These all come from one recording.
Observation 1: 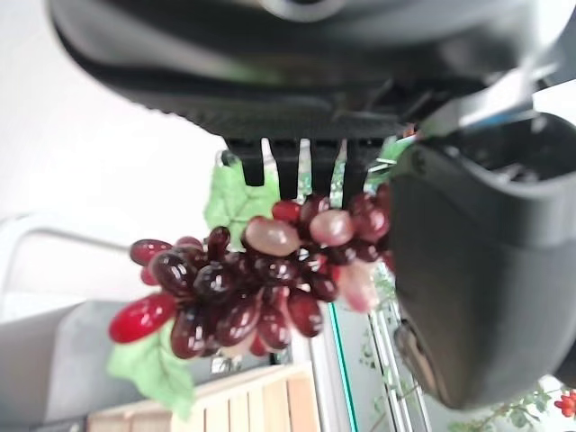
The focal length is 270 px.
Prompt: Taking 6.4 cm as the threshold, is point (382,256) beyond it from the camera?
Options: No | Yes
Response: Yes

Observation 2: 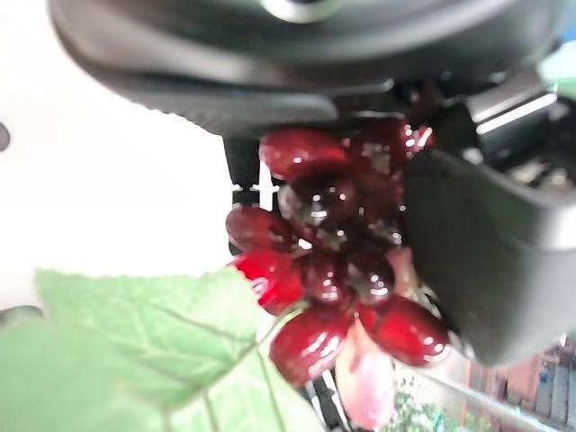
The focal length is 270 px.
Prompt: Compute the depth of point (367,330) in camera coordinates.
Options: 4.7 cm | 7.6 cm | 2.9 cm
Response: 7.6 cm

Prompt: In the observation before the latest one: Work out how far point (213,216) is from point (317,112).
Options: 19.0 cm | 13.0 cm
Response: 13.0 cm

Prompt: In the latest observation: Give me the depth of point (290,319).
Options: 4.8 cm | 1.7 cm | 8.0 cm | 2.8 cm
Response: 8.0 cm

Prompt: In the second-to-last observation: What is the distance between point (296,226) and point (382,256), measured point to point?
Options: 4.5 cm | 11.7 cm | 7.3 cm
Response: 4.5 cm

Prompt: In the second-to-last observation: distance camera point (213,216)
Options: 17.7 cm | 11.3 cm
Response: 17.7 cm

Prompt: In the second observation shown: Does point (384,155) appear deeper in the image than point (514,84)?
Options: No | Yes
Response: Yes

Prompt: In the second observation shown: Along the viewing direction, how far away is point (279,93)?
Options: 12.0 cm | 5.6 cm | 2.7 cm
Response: 5.6 cm

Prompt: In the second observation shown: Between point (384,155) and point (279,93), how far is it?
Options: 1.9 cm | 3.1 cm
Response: 3.1 cm

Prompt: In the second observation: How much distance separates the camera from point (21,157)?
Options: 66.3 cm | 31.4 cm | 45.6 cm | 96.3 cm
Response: 45.6 cm

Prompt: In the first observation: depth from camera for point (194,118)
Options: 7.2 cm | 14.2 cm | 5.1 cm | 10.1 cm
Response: 7.2 cm

